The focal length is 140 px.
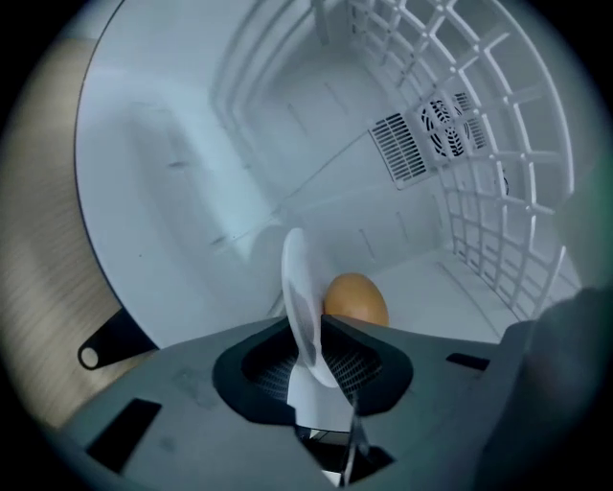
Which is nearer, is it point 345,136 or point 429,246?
point 345,136

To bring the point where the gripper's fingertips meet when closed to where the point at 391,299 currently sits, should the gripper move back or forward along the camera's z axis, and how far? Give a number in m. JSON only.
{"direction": "forward", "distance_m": 0.052}

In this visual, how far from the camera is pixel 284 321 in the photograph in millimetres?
85

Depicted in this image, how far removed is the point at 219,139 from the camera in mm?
110

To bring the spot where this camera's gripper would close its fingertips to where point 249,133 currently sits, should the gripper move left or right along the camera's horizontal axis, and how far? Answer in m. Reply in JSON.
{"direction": "left", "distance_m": 0.085}

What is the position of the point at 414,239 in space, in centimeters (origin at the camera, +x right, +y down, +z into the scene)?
(15.6, -0.8, 18.6)

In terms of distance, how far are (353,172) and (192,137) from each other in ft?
0.567

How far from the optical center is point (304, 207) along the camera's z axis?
0.194 metres

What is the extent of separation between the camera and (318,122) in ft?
0.483

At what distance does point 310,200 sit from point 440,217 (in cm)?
18.8

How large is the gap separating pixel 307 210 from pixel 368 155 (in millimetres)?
105

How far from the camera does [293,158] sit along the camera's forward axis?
0.170m

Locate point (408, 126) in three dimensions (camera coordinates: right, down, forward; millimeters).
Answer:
(122, -145, 125)

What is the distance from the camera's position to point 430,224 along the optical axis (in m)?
0.172

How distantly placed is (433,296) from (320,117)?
0.253 metres

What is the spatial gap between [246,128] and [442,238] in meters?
0.322

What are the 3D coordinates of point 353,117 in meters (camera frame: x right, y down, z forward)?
(0.055, -0.154, 0.138)

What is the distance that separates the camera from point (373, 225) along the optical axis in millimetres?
189

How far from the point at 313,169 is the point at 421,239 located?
18.5cm

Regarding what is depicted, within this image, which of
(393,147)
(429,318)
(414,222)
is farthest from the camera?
(414,222)

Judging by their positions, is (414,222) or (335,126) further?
(414,222)

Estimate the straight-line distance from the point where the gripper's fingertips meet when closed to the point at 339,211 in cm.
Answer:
13.0

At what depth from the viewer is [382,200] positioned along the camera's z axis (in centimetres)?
17.4

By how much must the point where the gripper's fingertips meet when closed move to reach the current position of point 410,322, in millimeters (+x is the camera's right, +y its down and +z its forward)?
(100, 29, 13)

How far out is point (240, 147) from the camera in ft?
0.447

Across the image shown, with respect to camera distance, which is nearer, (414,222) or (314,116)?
(314,116)

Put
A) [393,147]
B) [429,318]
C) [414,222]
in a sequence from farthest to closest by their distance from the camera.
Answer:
[414,222], [393,147], [429,318]
